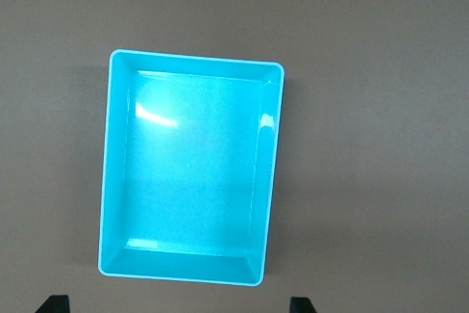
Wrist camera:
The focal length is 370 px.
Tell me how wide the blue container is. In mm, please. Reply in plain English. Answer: It measures about 245 millimeters.
